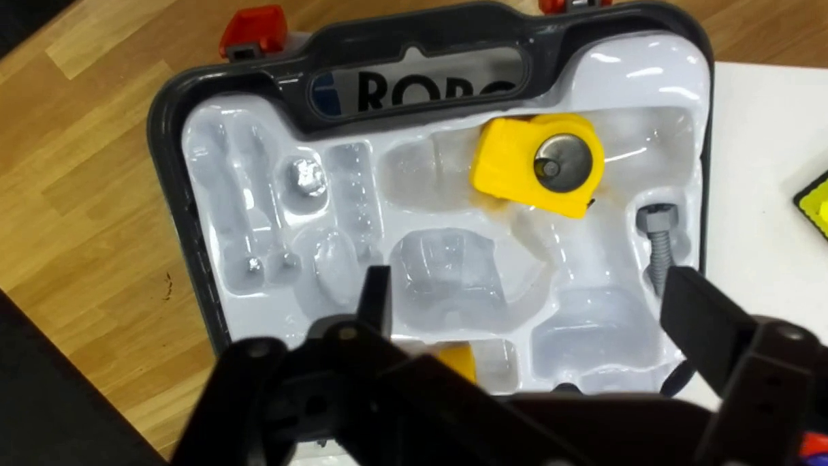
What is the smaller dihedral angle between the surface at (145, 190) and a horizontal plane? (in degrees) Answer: Roughly 0°.
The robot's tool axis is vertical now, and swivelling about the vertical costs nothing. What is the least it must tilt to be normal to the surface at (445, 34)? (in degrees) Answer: Roughly 7°.
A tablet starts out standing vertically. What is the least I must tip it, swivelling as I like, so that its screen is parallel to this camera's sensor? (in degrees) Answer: Roughly 68°.
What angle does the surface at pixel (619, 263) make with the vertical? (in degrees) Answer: Roughly 20°.
